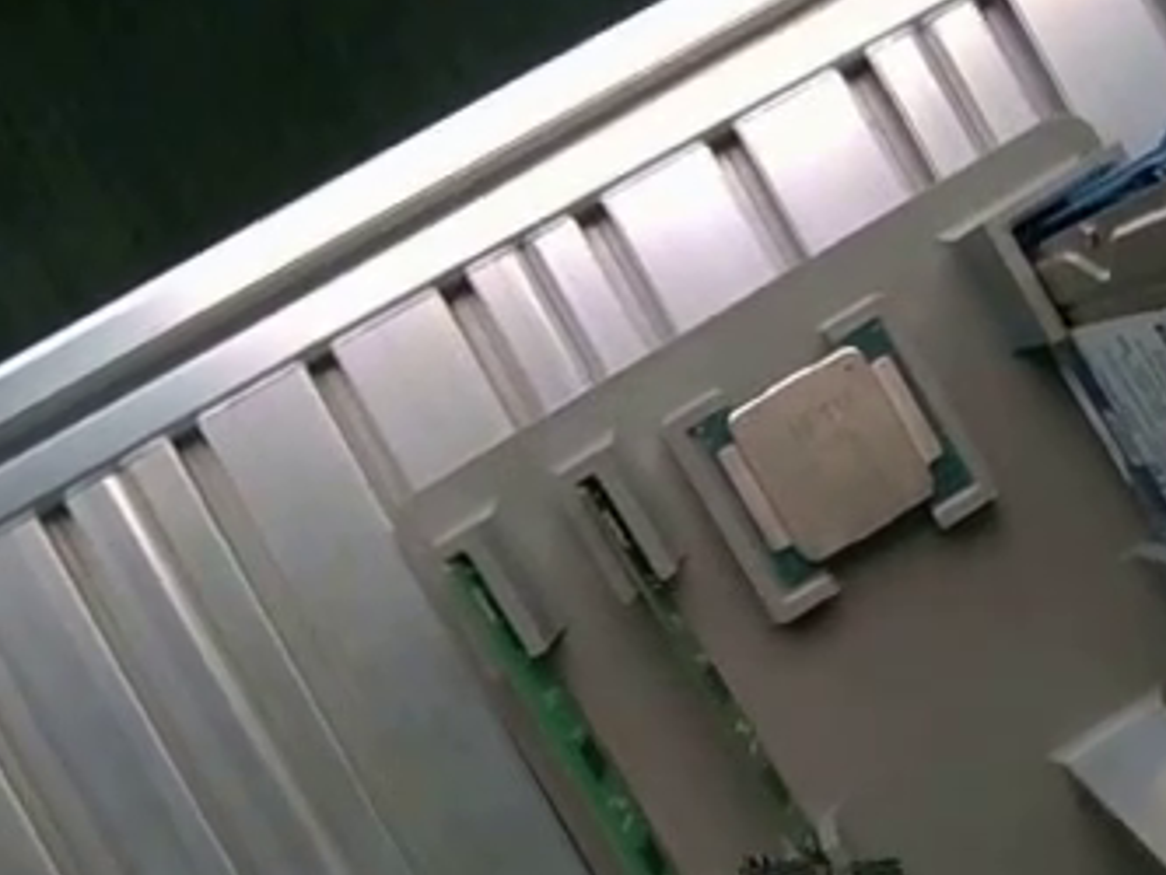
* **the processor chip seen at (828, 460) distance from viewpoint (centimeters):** 34.0
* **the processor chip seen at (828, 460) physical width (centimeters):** 4.9
